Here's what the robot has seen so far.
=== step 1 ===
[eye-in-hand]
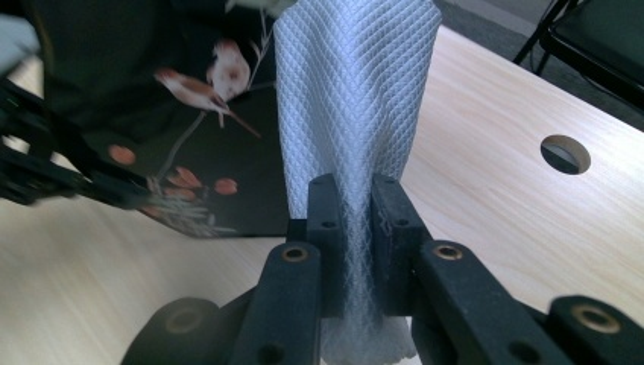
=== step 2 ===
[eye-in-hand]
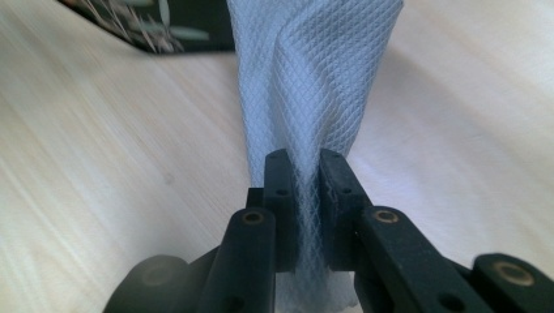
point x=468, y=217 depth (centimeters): 13.8
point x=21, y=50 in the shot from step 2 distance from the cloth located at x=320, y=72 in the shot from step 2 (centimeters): 20.1
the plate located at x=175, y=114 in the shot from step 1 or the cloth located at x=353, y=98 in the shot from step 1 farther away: plate
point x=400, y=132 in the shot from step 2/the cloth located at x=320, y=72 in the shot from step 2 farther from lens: point x=400, y=132 in the shot from step 2
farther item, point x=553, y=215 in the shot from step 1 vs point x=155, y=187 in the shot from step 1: point x=553, y=215 in the shot from step 1
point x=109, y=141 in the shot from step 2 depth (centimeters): 16.3
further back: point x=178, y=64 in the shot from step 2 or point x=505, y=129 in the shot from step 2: point x=178, y=64 in the shot from step 2
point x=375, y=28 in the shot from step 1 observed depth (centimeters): 10.1
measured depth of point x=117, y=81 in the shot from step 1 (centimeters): 16.2
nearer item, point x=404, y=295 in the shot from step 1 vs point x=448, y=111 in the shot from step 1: point x=404, y=295 in the shot from step 1
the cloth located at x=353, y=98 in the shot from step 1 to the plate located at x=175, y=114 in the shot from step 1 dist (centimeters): 12.2
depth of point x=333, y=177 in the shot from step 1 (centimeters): 10.0
